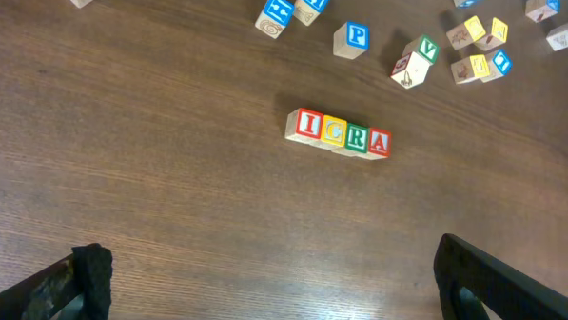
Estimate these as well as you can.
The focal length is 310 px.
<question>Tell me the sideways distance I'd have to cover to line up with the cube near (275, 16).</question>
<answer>Right by 1.3 centimetres.</answer>
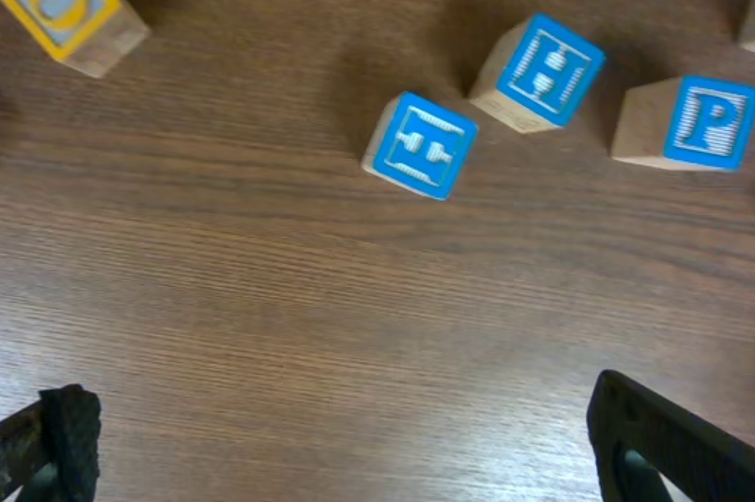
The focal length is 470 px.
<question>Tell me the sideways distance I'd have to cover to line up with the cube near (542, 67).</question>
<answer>Right by 7.6 centimetres.</answer>
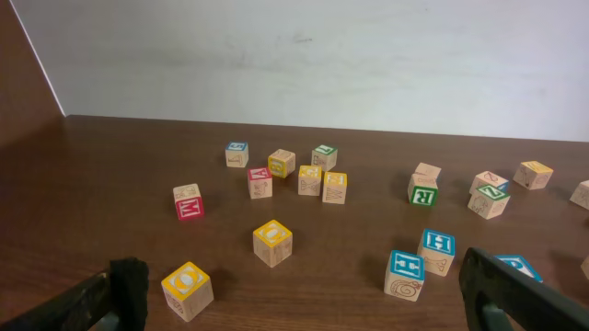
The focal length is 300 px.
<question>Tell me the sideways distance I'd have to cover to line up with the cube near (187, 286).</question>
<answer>Left by 9.0 centimetres.</answer>
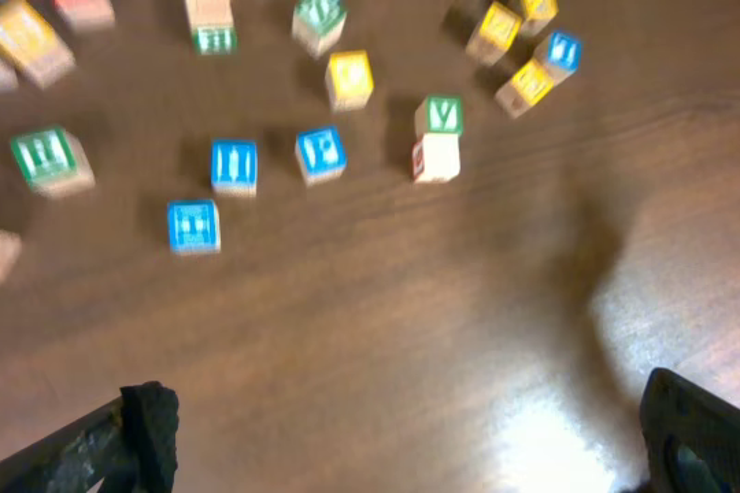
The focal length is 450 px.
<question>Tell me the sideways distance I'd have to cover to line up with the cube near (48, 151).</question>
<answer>Left by 22.5 centimetres.</answer>
